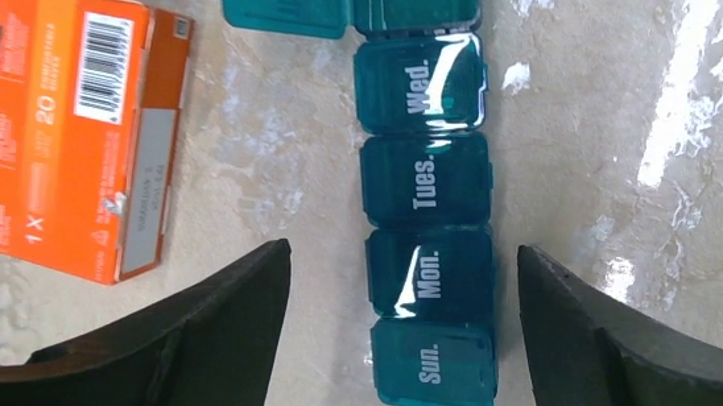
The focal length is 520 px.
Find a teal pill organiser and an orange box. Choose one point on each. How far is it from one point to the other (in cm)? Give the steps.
Teal pill organiser: pixel (417, 86), depth: about 15.2 cm
Orange box: pixel (93, 63), depth: about 17.1 cm
Gap in the image plane: about 11.0 cm
Depth gap = 17.1 - 15.2 = 1.9 cm
Straight-line distance = sqrt(gap in the image plane^2 + depth gap^2) = sqrt(11.0^2 + 1.9^2) = 11.2 cm
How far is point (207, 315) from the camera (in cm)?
9.2
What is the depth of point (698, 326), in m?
0.166
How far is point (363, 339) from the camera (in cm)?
18.9
